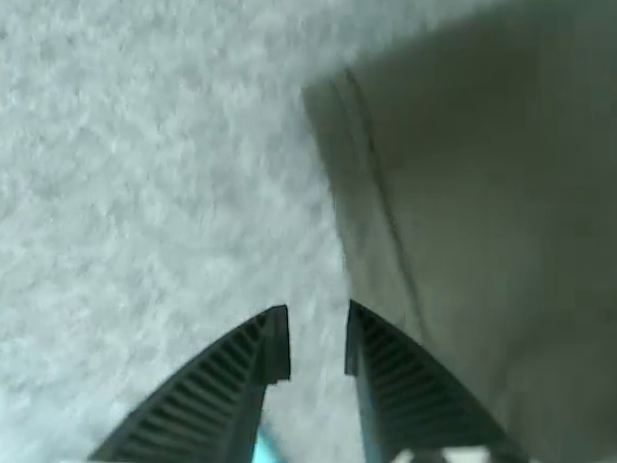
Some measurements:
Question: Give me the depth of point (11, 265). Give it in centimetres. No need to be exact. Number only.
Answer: 21

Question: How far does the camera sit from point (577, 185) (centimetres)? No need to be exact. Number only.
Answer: 17

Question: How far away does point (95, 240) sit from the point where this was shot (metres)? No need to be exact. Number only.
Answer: 0.21

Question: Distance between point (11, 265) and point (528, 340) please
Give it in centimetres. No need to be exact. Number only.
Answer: 22

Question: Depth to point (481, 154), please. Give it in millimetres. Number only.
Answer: 176

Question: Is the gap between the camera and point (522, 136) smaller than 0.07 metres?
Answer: no

